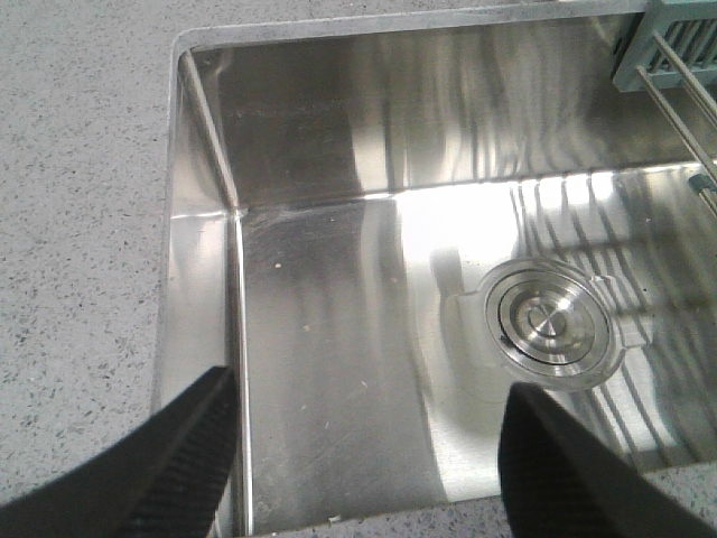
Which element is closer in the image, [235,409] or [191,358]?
[235,409]

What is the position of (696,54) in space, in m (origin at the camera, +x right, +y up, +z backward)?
(0.307, 0.164, -0.483)

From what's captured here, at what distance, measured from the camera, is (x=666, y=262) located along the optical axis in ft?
1.779

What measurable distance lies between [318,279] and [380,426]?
14.3 centimetres

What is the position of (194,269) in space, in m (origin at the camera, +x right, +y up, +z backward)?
(-0.098, -0.018, -0.356)

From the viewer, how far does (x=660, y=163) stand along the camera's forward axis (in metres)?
0.599

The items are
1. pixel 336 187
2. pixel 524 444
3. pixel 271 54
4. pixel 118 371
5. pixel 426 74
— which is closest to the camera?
pixel 524 444

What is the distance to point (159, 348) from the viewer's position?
258mm

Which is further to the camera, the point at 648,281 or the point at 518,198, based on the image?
the point at 518,198

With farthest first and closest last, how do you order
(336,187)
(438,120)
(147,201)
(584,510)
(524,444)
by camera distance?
(336,187) > (438,120) > (147,201) > (524,444) > (584,510)

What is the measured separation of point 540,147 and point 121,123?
0.401m

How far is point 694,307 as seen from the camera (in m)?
0.517

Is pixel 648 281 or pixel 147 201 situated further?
pixel 648 281

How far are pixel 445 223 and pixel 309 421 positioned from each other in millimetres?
239

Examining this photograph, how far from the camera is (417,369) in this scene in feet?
1.547

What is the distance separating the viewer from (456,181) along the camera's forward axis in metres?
0.577

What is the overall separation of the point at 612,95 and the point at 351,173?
25.4 centimetres

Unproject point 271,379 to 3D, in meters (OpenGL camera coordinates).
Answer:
(-0.062, -0.115, -0.458)

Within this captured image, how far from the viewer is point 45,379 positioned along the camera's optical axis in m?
0.247

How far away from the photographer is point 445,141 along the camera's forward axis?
52.9 cm

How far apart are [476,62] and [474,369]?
260 mm

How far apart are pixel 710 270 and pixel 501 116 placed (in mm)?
257

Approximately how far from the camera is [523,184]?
58.7 cm
